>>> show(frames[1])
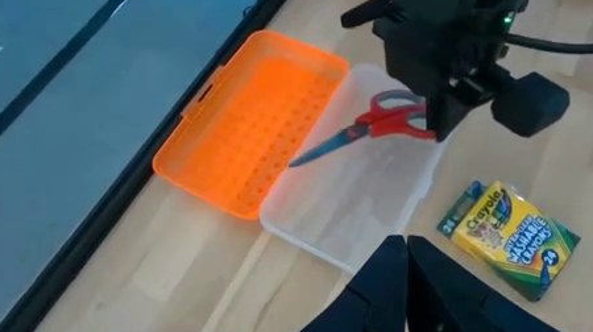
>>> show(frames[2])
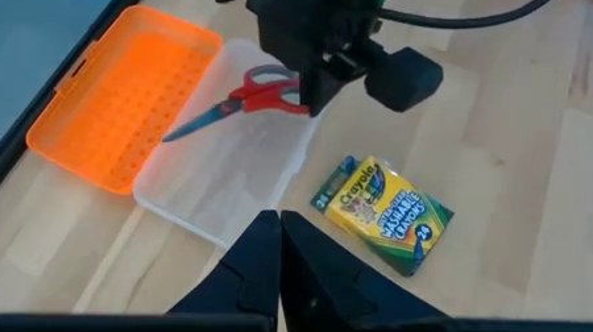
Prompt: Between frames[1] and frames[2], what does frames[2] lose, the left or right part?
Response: Left.

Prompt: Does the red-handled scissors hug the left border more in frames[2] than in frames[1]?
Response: Yes.

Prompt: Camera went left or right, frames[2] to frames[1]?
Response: Left.

